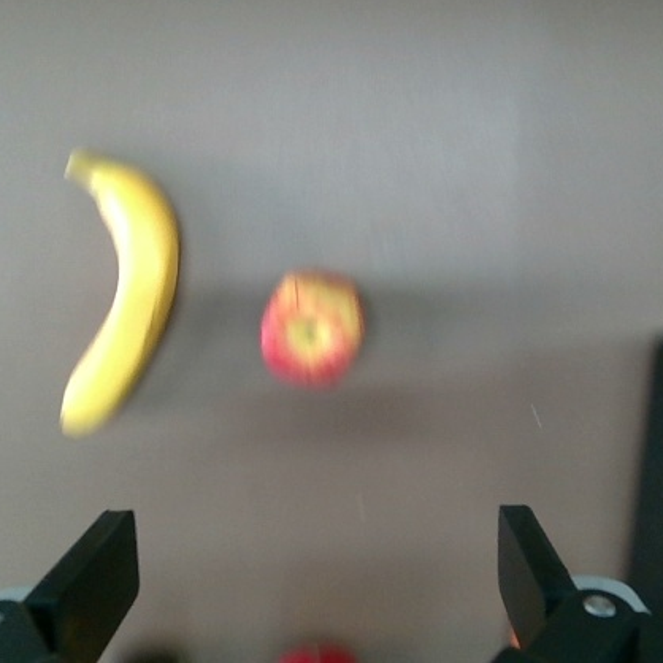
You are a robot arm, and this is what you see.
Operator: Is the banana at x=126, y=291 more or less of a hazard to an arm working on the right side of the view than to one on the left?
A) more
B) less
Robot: B)
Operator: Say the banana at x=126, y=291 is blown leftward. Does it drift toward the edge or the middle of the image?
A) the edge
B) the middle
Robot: A)
